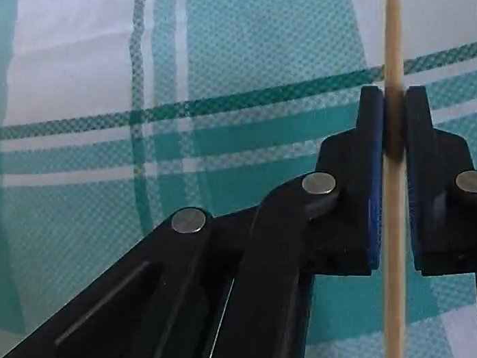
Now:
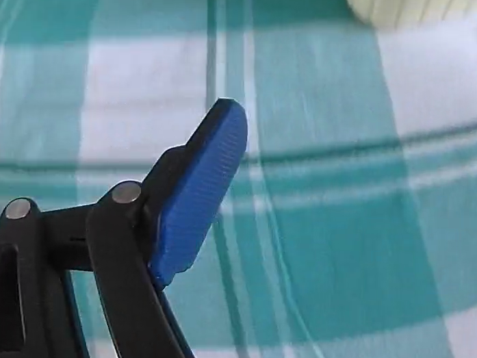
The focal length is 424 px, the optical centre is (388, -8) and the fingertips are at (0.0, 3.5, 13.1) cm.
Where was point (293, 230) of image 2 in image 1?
[229, 198]
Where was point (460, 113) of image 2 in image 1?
[450, 36]
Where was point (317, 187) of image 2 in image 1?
[259, 141]
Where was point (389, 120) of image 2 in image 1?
[355, 49]
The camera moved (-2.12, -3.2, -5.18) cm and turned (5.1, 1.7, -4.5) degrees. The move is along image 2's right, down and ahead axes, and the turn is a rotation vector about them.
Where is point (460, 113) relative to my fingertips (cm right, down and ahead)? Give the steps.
In image 1: (450, 36)
Lens distortion: too large to triangulate
Depth by eye ≈ 22.6 cm
Right of the camera ≈ 4.0 cm
Down from the camera ≈ 6.7 cm
Offset = (right, down, depth) − fingertips = (4.0, 6.7, 22.6) − (0.0, 3.5, 13.1) = (4.0, 3.2, 9.5) cm
Between the fingers? no
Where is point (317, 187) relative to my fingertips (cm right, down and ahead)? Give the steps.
In image 1: (259, 141)
Lens distortion: large, but it mostly cancels out here
With the camera's turn undone = (259, 141) rotated by (-5.1, -1.7, 4.5) degrees = (227, 175)
Shift in x = 227 − 317 = -90 px
Pixels from centre = 227 − 388 = -161 px
Depth = (focal length × move right − pixels from centre × move ahead) ÷ shift = (424 × (-2.12) − (-161) × (-5.18)) ÷ (-90) = (-898.88 − 833.98) ÷ (-90) = -1732.86 ÷ (-90) = 19.3 cm
Right of the camera ≈ -3.6 cm
Down from the camera ≈ 9.8 cm
Offset = (right, down, depth) − fingertips = (-3.6, 9.8, 19.3) − (0.0, 3.5, 13.1) = (-3.6, 6.3, 6.2) cm
Between the fingers? no
